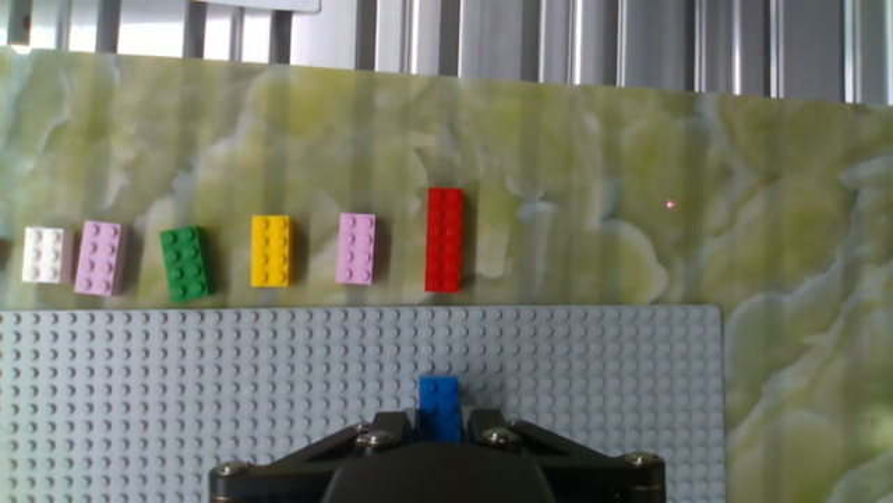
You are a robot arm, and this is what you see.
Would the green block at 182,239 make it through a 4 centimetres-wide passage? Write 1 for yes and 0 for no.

1

